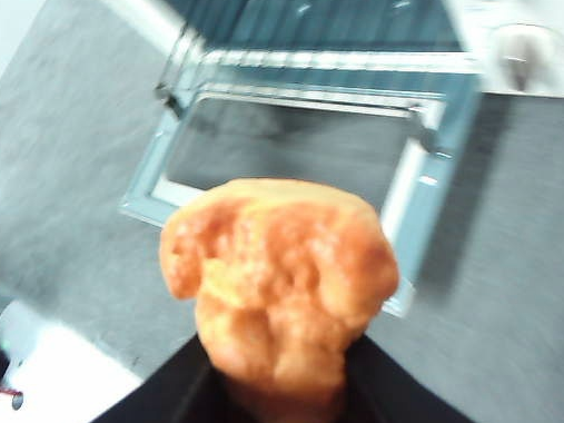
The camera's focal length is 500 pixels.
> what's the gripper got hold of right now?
A golden-brown piece of bread
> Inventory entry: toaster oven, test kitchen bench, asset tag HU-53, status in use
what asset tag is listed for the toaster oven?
HU-53
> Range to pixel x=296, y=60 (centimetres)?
about 43.4 cm
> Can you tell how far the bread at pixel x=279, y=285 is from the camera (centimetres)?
about 8.7 cm
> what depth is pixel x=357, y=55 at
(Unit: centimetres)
about 40.1 cm
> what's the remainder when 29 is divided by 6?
The remainder is 5, since 6 times 4 is 24.
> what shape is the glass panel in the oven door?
The glass panel is rectangular.
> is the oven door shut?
No, it's open
